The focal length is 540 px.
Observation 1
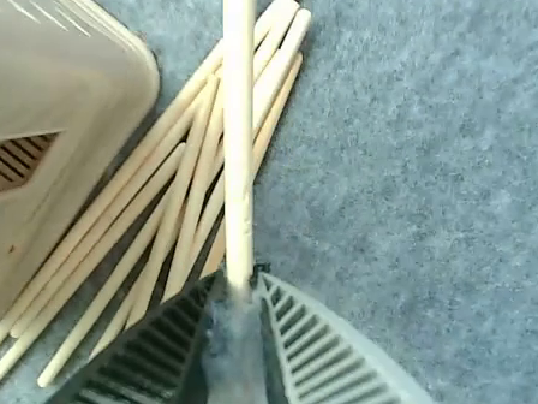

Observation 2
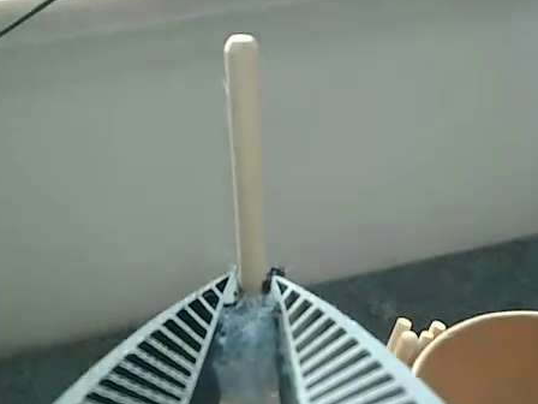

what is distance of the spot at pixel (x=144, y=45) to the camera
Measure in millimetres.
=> 318 mm
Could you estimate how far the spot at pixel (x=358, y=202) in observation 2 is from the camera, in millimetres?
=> 419 mm
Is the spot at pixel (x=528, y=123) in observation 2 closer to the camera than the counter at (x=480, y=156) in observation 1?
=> no
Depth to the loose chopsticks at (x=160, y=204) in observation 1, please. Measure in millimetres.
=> 216 mm
